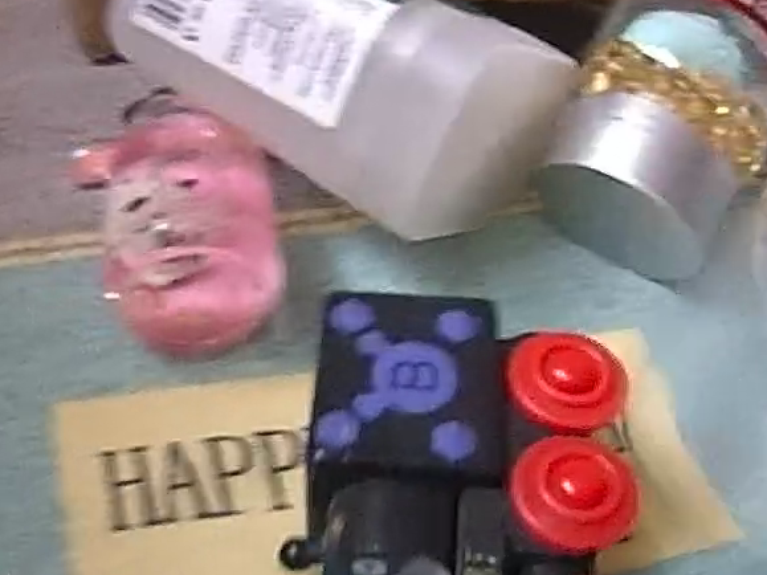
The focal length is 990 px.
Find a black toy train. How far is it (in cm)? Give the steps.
Position in the image: (468, 492)
Edges: (308, 440), (638, 498)
Size in pixels = √((638 - 308)² + (498 - 440)²) = 335 px
Physical size ≈ 5.0 cm
Depth = focal length × physical size / size in pixels = 990 × 5.0 / 335 = 14.8 cm
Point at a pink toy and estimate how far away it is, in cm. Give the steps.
Position in the image: (196, 270)
Edges: (104, 245), (272, 201)
Size in pixels = √((272 - 104)² + (245 - 201)²) = 174 px
Physical size ≈ 3.4 cm
Depth = focal length × physical size / size in pixels = 990 × 3.4 / 174 = 19.3 cm
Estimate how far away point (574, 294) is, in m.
0.203
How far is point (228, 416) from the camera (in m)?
0.182
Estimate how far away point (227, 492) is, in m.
0.171
